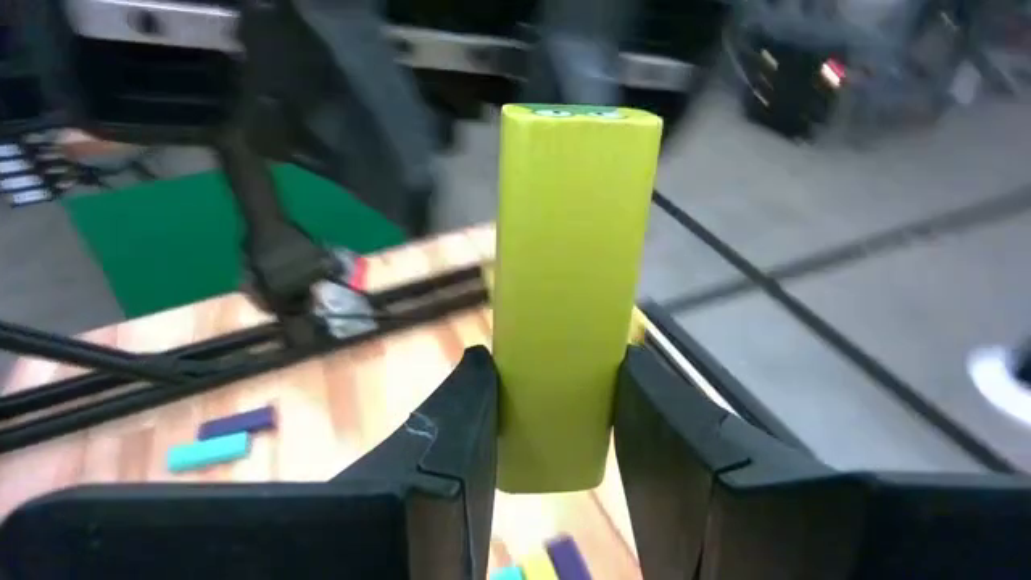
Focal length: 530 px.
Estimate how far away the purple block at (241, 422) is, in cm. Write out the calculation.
Real span ≈ 8.2 cm
Endpoints: (199, 431), (275, 416)
Span in pixels = √((275 - 199)² + (431 - 416)²) = 77 px
Distance from the camera = focal length · real span / span in pixels = 530 · 8.2 / 77 = 56.4 cm
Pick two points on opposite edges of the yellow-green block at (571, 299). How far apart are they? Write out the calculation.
Real span ≈ 2.3 cm
Endpoints: (493, 296), (631, 303)
Span in pixels = √((631 - 493)² + (303 - 296)²) = 138 px
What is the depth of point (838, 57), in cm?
280.4
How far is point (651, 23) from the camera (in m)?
0.172
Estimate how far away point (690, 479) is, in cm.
6.7
